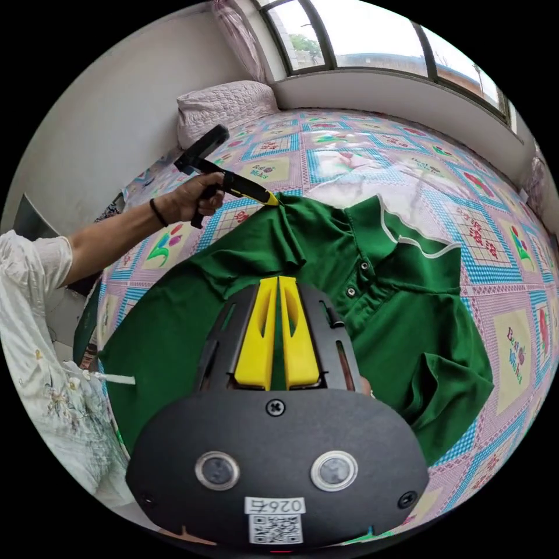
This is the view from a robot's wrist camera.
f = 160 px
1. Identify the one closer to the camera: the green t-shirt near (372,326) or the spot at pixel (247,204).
green t-shirt near (372,326)
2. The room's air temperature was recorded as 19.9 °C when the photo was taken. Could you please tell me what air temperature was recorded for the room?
The room's air temperature was recorded as 19.9 °C.
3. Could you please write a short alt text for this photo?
A hand-held gripper pinches a garment spread out on a colorful patchwork-patterned bed near a window.
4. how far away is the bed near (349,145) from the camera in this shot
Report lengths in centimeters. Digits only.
41.5
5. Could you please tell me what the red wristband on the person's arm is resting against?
The wristband is actually black rather than red, and it rests against the person's wrist.
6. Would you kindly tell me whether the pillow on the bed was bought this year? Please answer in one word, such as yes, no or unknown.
Unknown
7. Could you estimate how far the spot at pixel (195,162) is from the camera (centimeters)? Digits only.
20.2
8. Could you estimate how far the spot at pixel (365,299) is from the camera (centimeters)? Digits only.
18.8
